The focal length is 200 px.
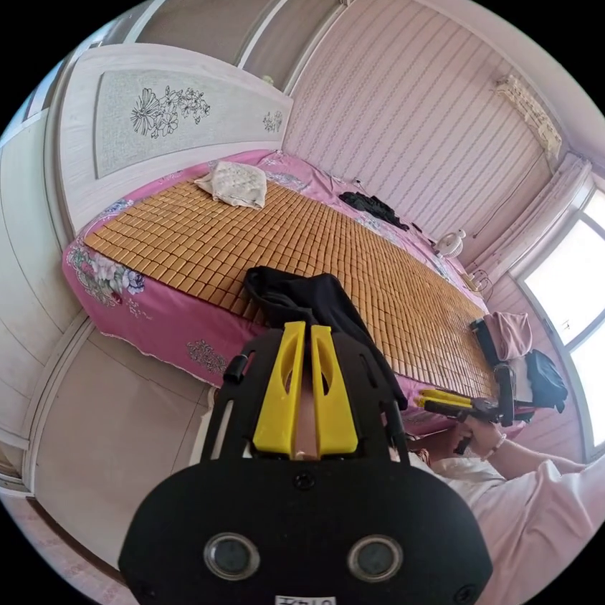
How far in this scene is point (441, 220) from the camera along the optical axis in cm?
230.1

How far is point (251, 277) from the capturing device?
0.558 metres

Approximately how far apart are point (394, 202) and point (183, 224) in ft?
8.467

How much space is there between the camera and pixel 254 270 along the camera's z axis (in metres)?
0.568

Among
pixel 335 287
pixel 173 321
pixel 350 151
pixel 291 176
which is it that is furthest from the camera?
pixel 350 151

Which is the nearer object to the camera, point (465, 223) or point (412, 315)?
point (412, 315)

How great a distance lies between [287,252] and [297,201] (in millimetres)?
577

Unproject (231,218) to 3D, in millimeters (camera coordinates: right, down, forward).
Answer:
(-288, -343, 758)

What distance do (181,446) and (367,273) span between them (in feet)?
3.928

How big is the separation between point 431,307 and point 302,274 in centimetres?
77.6

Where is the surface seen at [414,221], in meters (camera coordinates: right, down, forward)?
(1.526, -1.147, 2.429)

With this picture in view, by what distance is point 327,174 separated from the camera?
81.37 inches

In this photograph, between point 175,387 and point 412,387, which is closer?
point 412,387

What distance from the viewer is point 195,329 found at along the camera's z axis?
490mm

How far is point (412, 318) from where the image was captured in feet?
2.625

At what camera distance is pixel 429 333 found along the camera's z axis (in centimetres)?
78.4

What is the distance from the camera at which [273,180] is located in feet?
4.153

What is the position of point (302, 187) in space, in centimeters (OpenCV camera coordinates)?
(-0.5, -85.8, 138.5)

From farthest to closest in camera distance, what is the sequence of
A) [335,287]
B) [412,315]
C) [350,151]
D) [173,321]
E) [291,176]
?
[350,151] → [291,176] → [412,315] → [335,287] → [173,321]

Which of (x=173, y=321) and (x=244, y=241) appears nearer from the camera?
(x=173, y=321)

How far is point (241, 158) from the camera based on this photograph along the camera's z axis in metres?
1.329

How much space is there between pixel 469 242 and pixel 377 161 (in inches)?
71.31

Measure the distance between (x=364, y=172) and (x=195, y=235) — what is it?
2.381 metres
